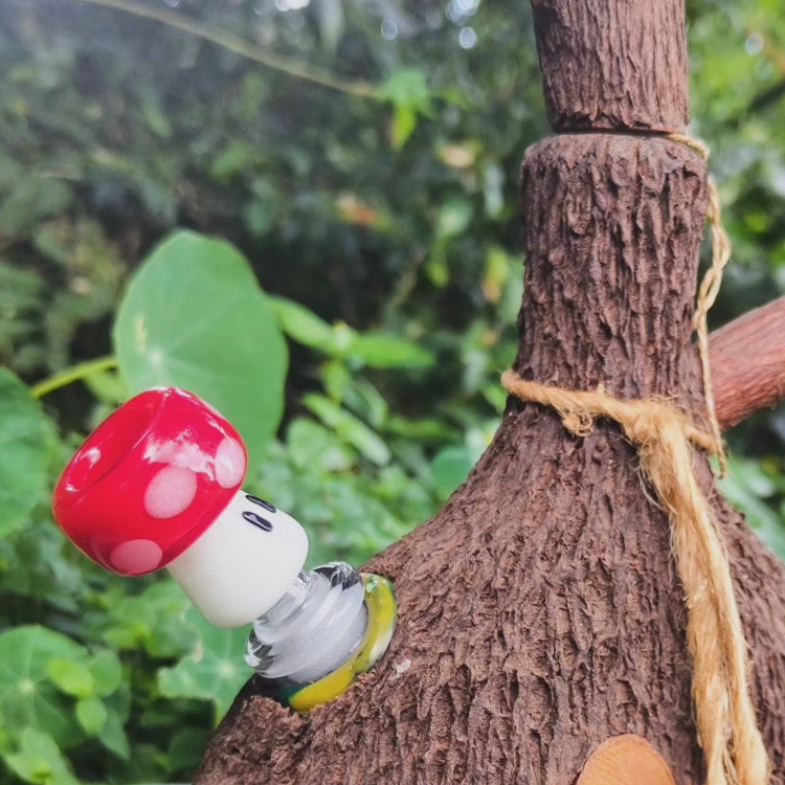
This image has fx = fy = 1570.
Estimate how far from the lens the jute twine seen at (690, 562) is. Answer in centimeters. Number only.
27.9
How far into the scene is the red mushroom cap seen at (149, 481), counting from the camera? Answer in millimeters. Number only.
243
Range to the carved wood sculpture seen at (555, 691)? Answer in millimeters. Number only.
270
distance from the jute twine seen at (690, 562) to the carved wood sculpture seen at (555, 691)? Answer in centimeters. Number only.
3.4
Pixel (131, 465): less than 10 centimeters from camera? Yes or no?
no
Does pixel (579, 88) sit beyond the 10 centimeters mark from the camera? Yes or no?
yes
